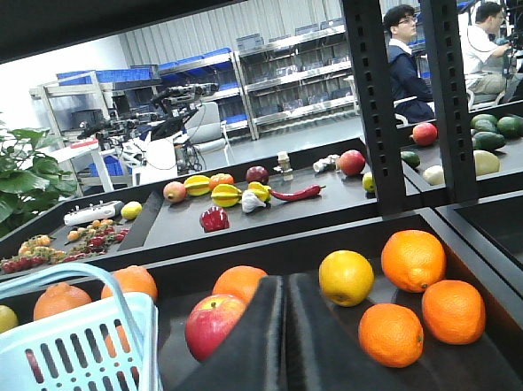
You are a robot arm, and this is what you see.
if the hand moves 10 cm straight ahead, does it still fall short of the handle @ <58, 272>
yes

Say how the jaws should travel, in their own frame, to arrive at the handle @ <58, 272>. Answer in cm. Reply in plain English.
You'd move 17.4 cm to the left, 10.7 cm down and 20.6 cm forward.

